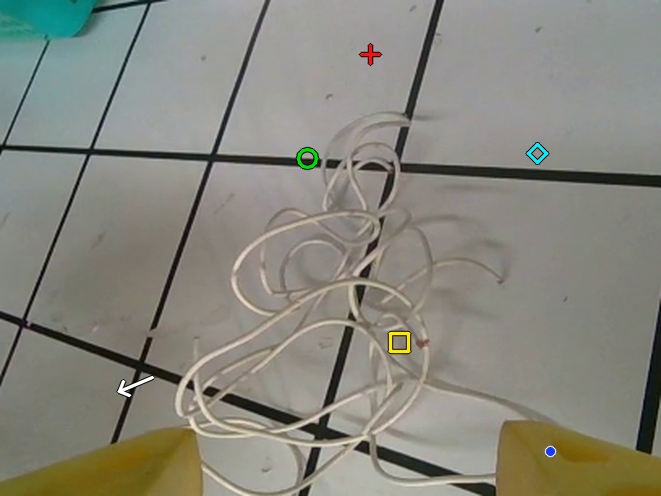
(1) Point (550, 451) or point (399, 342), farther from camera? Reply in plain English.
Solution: I think point (399, 342).
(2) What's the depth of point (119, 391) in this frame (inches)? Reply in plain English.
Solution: I'd estimate 11.2 inches.
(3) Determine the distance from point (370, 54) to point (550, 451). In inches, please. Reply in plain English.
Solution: 8.6 inches
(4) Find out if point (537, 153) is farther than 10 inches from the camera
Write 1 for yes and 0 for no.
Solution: 0
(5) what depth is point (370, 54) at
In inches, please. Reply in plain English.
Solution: Somewhere near 10.6 inches.
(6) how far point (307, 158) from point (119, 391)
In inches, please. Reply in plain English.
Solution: roughly 5.2 inches
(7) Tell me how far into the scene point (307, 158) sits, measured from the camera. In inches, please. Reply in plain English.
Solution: It's 10.6 inches away.
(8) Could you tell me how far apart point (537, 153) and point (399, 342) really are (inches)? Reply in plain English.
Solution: Best guess: 3.1 inches.
